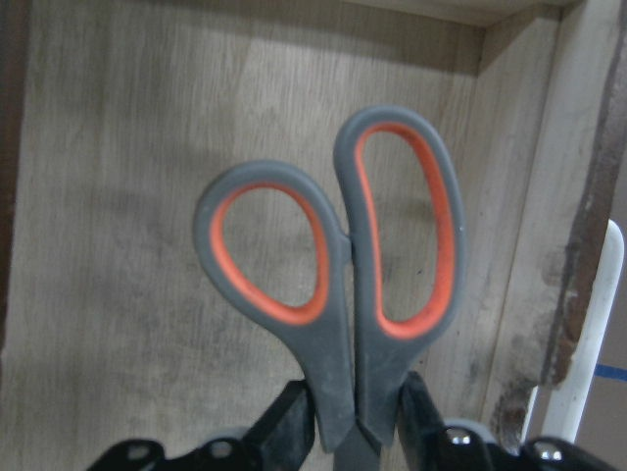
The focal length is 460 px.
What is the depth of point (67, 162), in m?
0.179
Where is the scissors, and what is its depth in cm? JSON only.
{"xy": [312, 329], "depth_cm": 13.1}
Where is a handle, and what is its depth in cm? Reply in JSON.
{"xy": [388, 343], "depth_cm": 13.5}
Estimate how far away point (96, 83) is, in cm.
17.5
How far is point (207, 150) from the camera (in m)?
0.185
